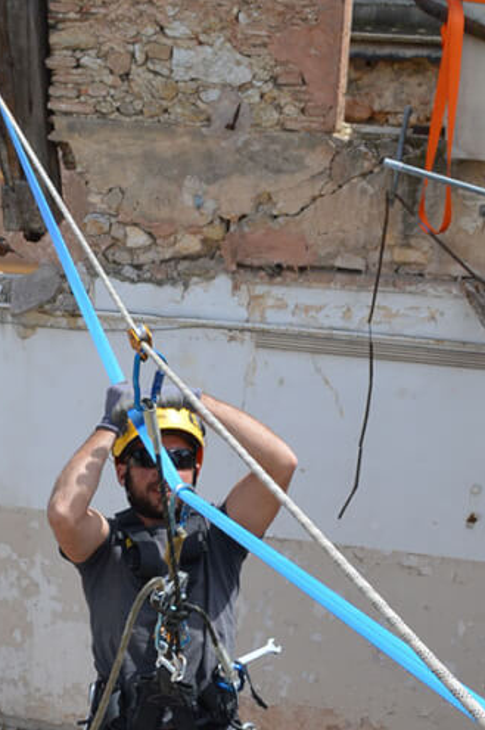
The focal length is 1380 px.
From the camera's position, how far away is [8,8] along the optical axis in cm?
699

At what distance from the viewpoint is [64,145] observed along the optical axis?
719 cm

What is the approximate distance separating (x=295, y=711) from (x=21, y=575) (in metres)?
1.76

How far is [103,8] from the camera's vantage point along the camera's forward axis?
272 inches

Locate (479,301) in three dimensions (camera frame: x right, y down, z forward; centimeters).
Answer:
(116, -30, 698)

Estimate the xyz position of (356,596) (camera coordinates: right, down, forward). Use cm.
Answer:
(68, 138, 819)

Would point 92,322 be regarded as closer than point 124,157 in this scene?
Yes

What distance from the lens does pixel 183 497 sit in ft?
13.8

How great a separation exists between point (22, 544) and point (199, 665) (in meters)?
2.94

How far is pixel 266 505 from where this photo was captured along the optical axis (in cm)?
504

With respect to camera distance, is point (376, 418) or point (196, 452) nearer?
point (196, 452)

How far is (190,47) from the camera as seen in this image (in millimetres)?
6920

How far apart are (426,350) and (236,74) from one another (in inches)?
64.8

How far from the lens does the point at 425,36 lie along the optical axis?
1103cm

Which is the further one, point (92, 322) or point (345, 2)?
point (345, 2)

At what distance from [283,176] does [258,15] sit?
760mm

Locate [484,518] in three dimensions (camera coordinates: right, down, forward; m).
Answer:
(1.26, 0.81, 7.27)

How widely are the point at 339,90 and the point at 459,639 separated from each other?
9.65ft

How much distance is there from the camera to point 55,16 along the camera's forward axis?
6959mm

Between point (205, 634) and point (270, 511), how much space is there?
1.70 feet

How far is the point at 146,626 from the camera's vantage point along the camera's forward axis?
16.5 ft
